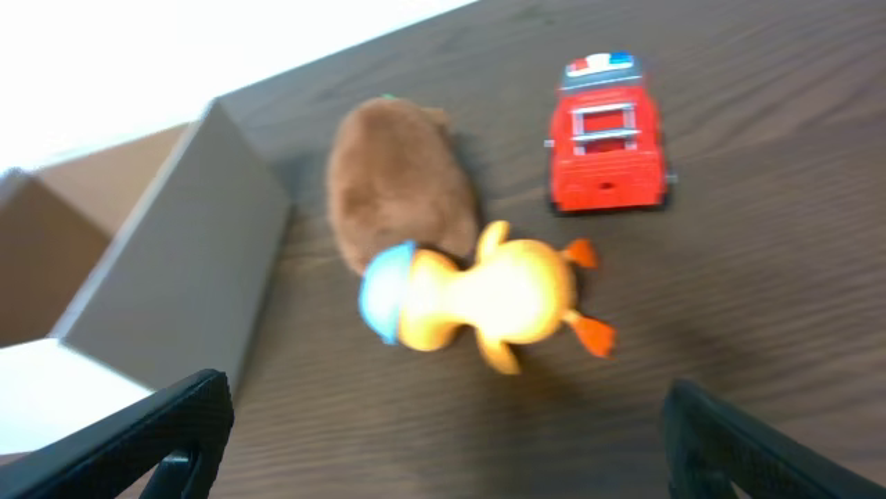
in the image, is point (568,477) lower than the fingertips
yes
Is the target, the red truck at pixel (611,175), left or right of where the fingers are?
right
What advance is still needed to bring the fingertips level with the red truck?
0.155 m
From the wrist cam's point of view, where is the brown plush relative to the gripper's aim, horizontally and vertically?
0.023 m to the left and 0.001 m up
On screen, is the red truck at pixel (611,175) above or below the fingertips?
above
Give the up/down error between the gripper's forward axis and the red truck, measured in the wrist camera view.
0.009 m up
